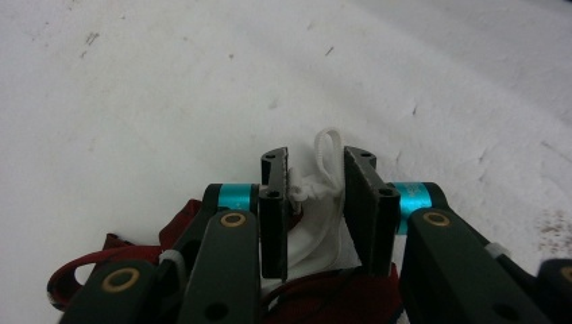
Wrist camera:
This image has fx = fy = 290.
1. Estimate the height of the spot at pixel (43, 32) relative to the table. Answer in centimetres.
around 0.0cm
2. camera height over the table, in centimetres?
around 11.4cm
